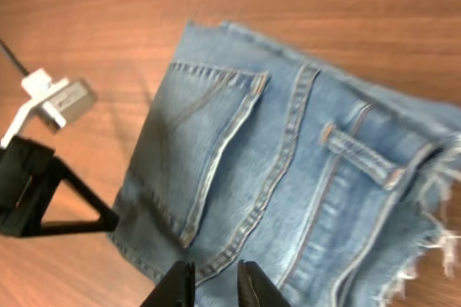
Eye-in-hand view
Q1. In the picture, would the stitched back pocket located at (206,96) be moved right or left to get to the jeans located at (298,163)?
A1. right

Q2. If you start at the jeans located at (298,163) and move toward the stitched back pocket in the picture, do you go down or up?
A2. up

